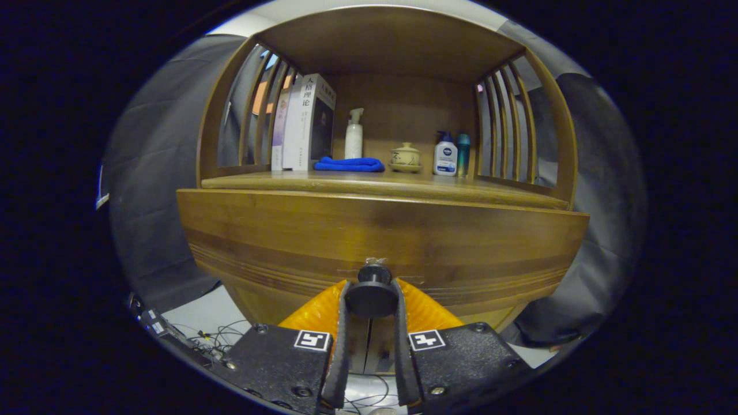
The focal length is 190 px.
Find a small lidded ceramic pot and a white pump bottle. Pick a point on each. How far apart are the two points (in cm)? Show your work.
Small lidded ceramic pot: pixel (405, 157), depth ≈ 42.0 cm
White pump bottle: pixel (353, 135), depth ≈ 44.3 cm
Offset across the image ≈ 14.9 cm
Depth offset = 44.3 - 42.0 = 2.3 cm
Distance = sqrt(offset across the image^2 + depth offset^2) = sqrt(14.9^2 + 2.3^2) = 15.1 cm
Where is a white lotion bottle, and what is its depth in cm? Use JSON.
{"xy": [444, 154], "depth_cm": 45.2}
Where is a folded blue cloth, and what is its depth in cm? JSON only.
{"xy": [350, 165], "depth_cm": 36.7}
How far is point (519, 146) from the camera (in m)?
0.266
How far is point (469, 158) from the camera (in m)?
0.471
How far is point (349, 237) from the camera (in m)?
0.143
